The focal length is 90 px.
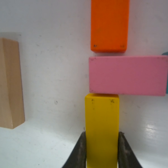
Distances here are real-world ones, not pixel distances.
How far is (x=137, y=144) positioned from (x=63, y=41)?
0.116 meters

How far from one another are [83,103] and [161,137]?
0.079 metres

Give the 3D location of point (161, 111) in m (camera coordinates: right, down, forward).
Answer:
(0.068, 0.023, 0.073)

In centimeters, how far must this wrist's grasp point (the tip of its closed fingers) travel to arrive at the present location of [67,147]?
4.4

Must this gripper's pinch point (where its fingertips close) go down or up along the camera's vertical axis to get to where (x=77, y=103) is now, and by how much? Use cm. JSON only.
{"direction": "up", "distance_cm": 3.3}

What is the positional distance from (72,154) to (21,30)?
114 mm

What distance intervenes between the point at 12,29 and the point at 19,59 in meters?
0.026

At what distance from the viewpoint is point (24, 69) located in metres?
0.110

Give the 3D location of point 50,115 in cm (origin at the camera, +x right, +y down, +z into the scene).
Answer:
(-3.5, 3.2, 10.9)

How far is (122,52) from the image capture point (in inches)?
2.92

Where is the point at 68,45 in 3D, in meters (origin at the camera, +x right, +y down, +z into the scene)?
(-0.013, -0.033, 0.090)

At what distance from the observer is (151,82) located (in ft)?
0.206

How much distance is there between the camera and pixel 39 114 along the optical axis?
113 millimetres

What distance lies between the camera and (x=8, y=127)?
11.7 centimetres

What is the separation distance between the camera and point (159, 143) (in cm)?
7.7

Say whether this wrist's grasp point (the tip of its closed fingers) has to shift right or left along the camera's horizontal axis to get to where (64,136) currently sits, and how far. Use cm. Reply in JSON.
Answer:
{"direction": "left", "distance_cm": 4.2}

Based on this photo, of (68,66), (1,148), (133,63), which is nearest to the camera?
(133,63)

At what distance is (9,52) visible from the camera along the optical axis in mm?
104

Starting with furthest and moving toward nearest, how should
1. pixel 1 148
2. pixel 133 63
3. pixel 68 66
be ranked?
1. pixel 1 148
2. pixel 68 66
3. pixel 133 63

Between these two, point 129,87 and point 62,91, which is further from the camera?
point 62,91

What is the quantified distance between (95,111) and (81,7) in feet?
0.273

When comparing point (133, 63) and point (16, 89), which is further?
point (16, 89)

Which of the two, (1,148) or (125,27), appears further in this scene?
(1,148)

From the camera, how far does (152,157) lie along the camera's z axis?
0.081 meters

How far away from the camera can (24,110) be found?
0.119 metres

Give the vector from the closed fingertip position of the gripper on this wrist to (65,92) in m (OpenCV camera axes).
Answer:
(-0.039, -0.043, 0.006)

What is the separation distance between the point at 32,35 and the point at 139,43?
0.324 ft
